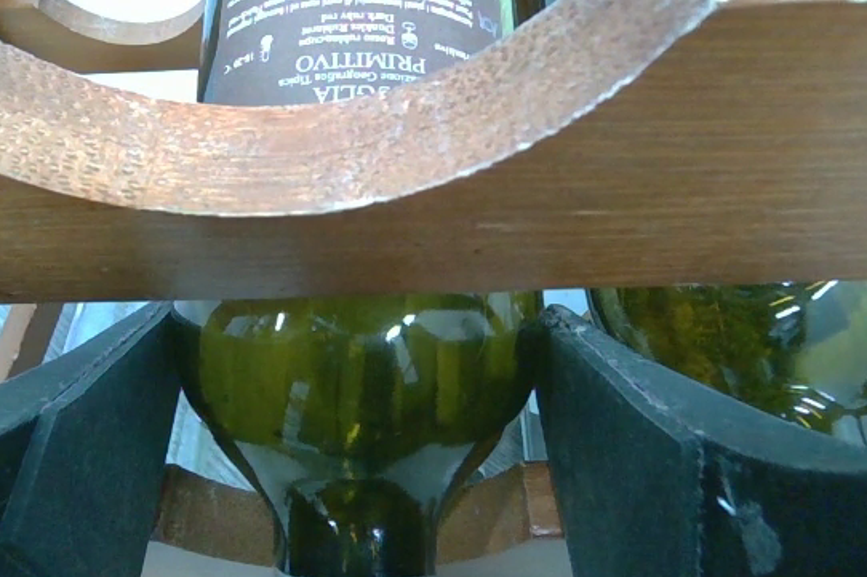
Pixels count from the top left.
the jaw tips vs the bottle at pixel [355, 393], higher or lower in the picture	Higher
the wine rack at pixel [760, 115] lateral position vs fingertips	Right 3.4 cm
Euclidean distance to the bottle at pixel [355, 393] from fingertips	4.6 cm
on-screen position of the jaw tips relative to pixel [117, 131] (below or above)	Below
